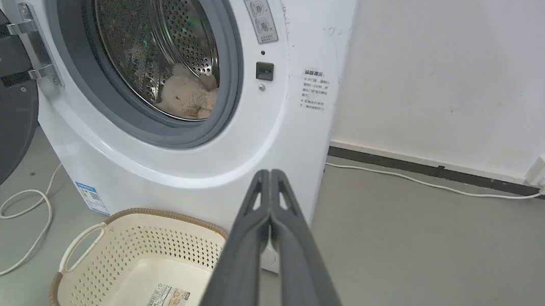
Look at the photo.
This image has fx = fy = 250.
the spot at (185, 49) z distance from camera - 65.1 centimetres
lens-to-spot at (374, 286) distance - 58.2 centimetres
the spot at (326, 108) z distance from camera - 30.6 centimetres
